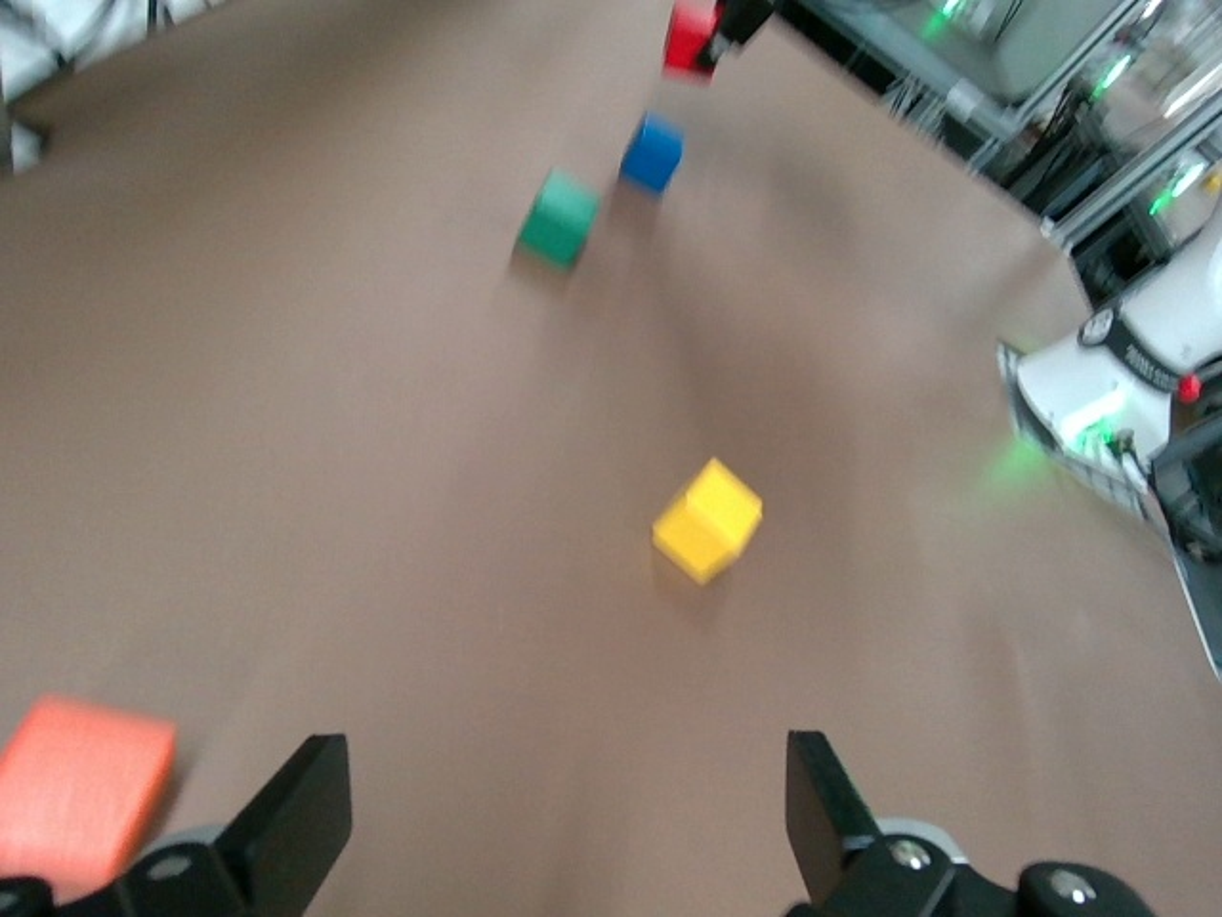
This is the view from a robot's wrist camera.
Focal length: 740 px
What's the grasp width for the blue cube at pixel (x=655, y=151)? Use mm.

53 mm

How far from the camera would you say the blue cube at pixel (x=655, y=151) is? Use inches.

30.8 in

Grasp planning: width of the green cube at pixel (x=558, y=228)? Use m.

0.053 m

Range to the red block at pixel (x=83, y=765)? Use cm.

27.8 cm

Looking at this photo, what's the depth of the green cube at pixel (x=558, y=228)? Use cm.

63.3 cm

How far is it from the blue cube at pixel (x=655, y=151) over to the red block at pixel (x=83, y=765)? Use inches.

28.2 in

